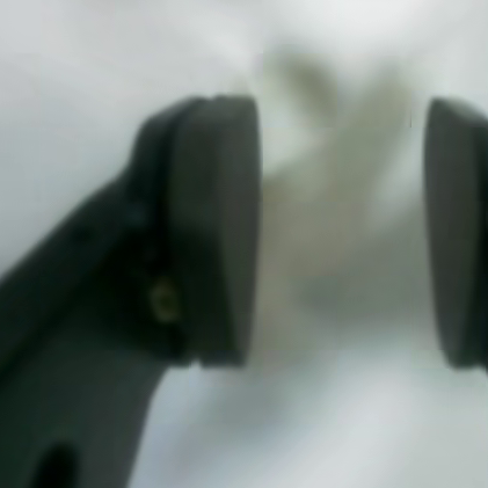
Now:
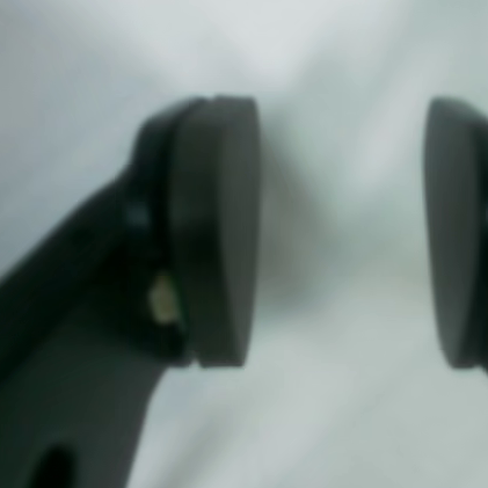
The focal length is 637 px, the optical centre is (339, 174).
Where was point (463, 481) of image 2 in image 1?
out of view
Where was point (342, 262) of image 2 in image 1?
out of view
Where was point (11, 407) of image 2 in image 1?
on the gripper
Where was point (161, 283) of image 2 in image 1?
on the gripper
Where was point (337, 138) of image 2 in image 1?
out of view
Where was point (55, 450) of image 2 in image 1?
on the gripper
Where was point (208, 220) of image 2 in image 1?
on the gripper
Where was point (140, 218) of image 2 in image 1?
on the gripper
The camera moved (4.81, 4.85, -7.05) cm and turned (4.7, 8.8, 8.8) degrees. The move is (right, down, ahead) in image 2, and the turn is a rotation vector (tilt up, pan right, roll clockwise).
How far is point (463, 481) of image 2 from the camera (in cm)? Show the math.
Same point in image 1: out of view, so can't triangulate
Depth ~ 18.3 cm
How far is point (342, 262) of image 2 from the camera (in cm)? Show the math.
Same point in image 1: out of view, so can't triangulate
Depth ~ 19.9 cm
